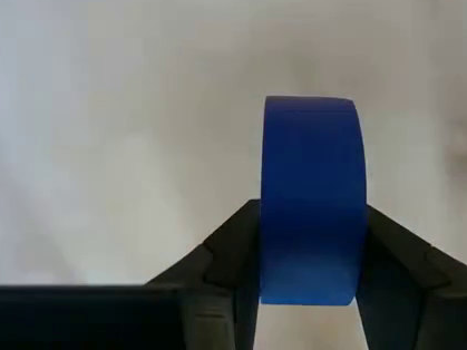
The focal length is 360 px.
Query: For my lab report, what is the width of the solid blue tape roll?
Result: 24 mm
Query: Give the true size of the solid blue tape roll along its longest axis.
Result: 56 mm
